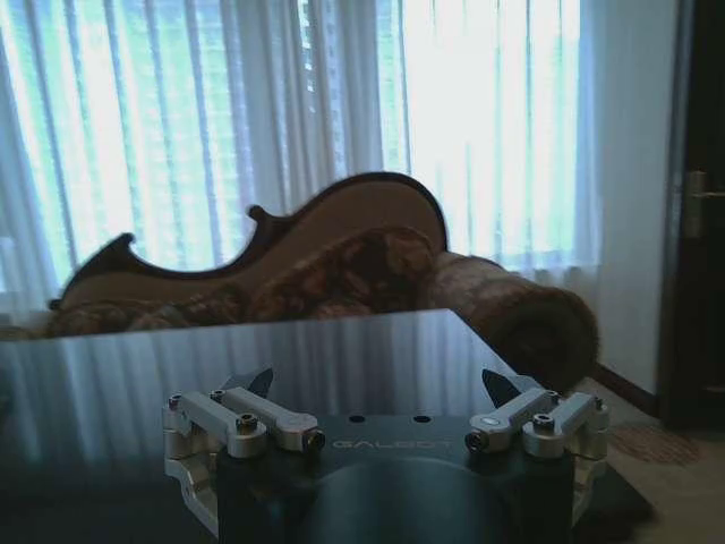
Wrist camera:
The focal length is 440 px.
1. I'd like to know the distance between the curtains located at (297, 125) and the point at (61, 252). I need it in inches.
Around 57.4 in.
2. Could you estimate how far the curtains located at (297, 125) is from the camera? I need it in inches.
Roughly 94.9 in from the viewpoint.
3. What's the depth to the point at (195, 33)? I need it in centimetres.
Roughly 228.0 cm from the viewpoint.
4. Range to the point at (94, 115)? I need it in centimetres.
That's 229.6 cm.
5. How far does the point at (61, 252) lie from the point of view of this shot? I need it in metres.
Looks like 2.394 m.
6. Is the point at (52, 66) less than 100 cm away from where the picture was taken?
No
